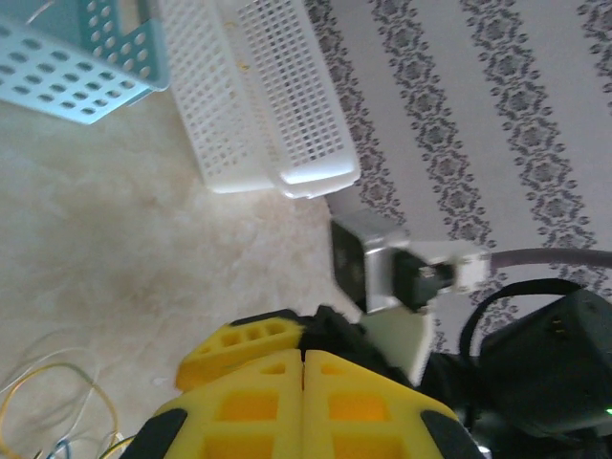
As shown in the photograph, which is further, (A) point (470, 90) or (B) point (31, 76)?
(A) point (470, 90)

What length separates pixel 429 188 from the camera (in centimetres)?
67.3

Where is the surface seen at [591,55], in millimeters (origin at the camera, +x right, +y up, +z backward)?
(424, 257, -541)

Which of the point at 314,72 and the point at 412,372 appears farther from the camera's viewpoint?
the point at 314,72

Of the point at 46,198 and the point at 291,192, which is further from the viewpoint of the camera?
the point at 291,192

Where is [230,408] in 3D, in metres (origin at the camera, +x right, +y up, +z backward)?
(-0.013, -0.034, -0.072)

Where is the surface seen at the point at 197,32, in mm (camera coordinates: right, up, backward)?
(-93, 183, -340)

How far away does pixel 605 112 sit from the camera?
54.5 cm

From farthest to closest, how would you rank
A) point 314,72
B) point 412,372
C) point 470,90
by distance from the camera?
point 470,90
point 314,72
point 412,372

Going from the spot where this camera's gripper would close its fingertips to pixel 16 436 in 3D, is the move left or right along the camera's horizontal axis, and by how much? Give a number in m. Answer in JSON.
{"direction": "left", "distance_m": 0.159}

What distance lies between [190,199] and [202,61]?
5.18 inches

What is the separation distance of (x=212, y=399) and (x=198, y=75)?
1.148 feet

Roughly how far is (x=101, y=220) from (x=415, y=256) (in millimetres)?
243

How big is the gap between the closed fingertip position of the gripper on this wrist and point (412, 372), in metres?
0.103

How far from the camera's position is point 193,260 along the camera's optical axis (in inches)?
14.24

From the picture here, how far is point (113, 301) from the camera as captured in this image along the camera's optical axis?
0.919ft

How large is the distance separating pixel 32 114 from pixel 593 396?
37.1 cm

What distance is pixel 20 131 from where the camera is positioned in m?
0.258

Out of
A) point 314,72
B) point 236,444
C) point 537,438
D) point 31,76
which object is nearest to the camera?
point 236,444

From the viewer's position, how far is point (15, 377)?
0.709ft

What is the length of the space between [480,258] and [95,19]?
0.345 m

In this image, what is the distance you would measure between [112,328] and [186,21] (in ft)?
0.908

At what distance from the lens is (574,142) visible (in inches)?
22.33

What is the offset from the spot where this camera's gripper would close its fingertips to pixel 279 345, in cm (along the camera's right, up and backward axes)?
(-1.1, -2.2, -9.5)

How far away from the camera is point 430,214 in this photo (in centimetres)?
67.9

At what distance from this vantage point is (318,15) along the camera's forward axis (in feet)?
2.324

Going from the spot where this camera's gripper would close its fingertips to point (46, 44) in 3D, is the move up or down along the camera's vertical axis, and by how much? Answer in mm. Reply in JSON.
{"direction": "up", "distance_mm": 140}
